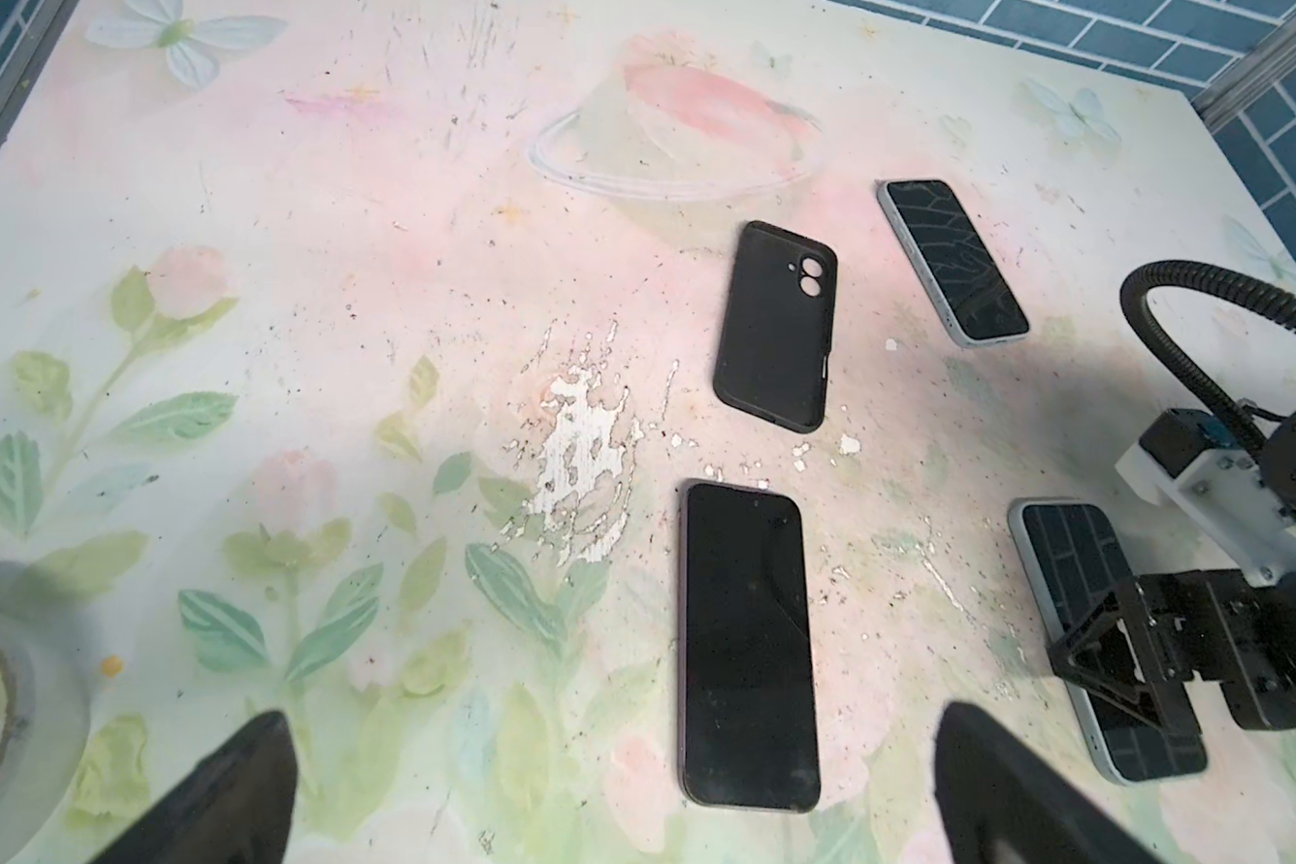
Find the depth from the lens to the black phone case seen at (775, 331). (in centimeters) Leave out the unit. 44.7
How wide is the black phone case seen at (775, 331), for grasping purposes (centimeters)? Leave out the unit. 7.8
